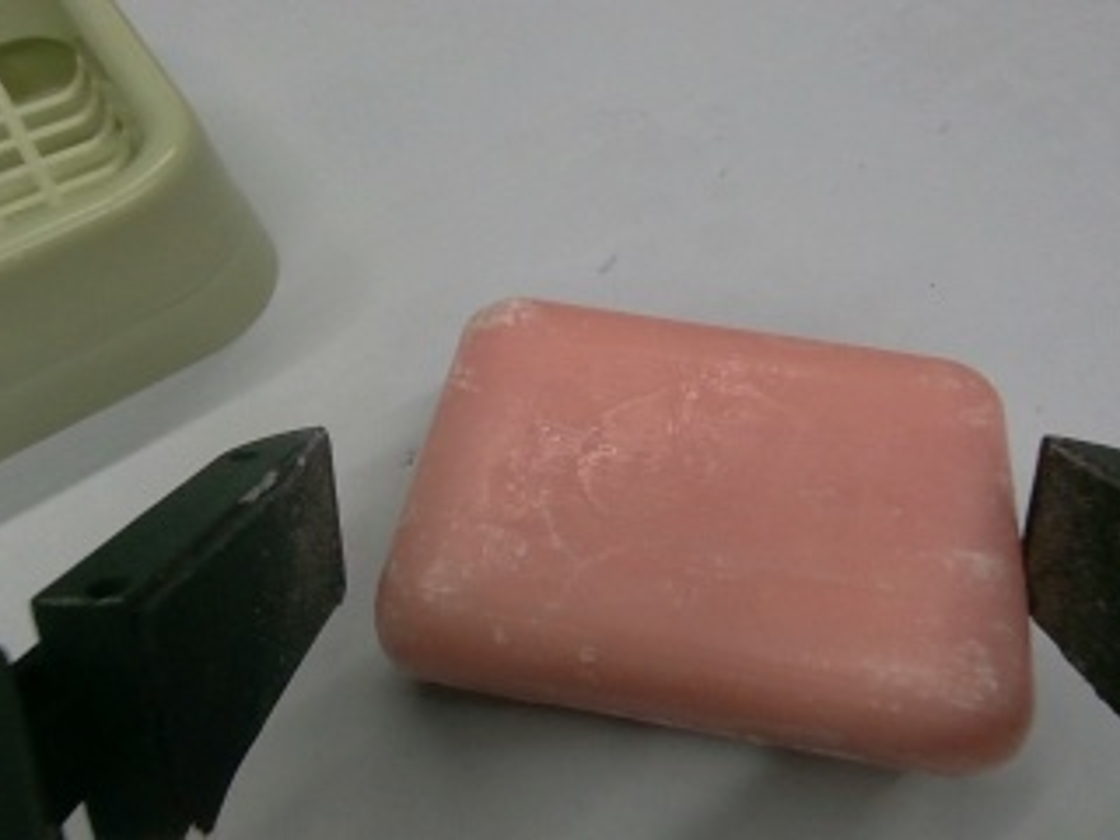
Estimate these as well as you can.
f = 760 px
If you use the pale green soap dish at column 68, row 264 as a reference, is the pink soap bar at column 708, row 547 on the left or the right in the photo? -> right
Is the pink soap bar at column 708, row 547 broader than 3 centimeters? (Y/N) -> Y
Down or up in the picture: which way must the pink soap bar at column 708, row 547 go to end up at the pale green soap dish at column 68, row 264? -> up
